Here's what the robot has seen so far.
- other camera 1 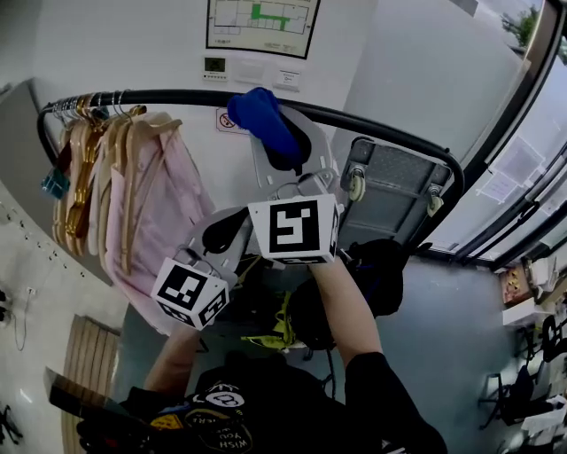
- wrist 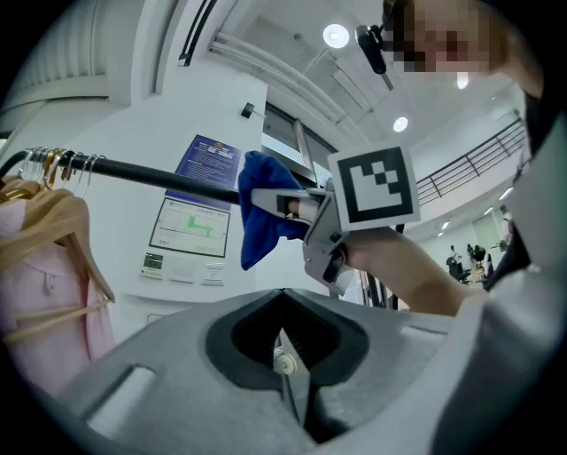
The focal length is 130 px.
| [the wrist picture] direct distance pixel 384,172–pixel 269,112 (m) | 3.158 |
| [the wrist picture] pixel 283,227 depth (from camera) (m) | 0.181 |
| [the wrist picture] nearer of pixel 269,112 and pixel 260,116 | pixel 260,116 |
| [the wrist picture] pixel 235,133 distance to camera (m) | 0.809 |
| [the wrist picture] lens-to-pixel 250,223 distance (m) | 0.192 |
